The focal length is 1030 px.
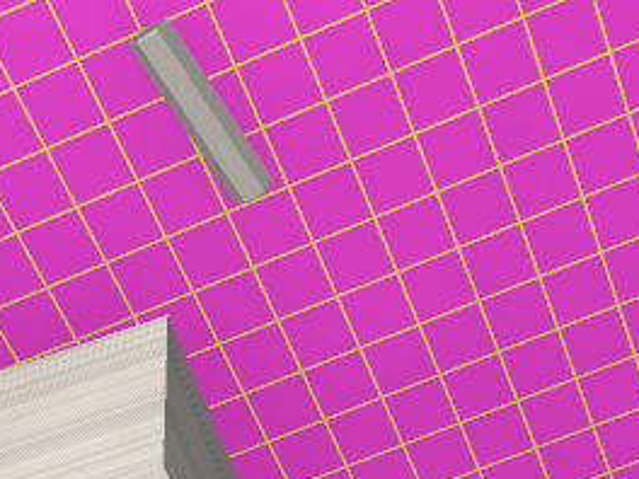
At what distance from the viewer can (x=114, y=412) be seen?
169mm

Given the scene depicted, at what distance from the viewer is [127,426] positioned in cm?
16.4

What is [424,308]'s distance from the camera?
0.201 m

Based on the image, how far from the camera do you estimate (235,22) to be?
0.175 m
